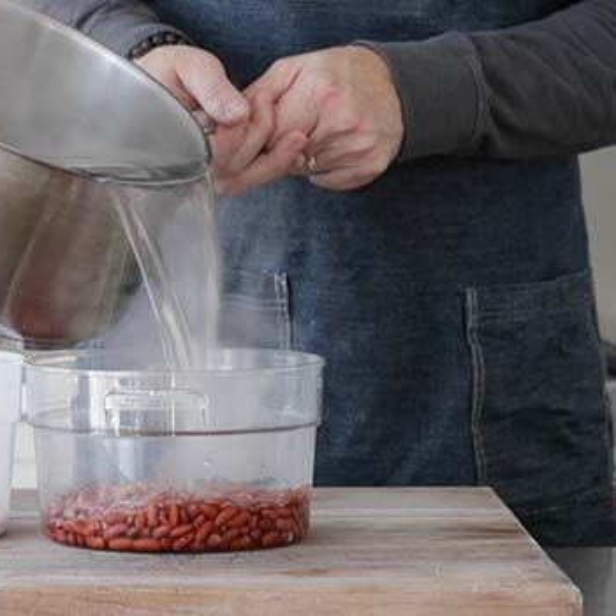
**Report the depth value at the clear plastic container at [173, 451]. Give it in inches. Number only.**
92.7

